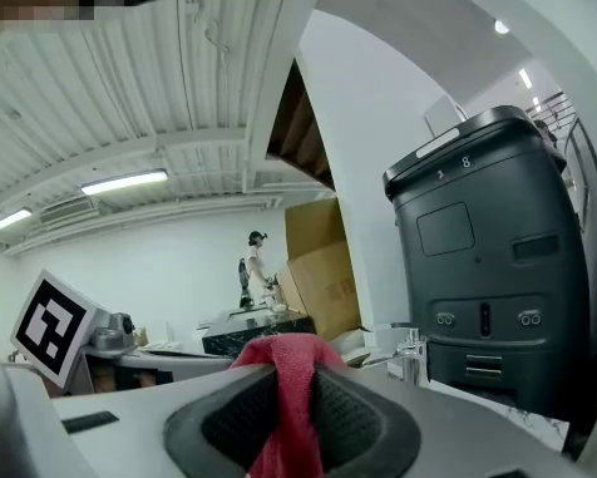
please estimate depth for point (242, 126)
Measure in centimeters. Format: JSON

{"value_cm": 222.5}

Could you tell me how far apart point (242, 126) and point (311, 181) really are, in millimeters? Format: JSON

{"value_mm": 1634}

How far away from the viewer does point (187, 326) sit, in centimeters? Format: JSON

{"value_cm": 281.5}

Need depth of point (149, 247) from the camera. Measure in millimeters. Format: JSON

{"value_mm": 3039}

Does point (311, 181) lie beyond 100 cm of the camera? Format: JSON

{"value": true}

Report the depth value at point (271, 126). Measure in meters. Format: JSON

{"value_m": 2.020}

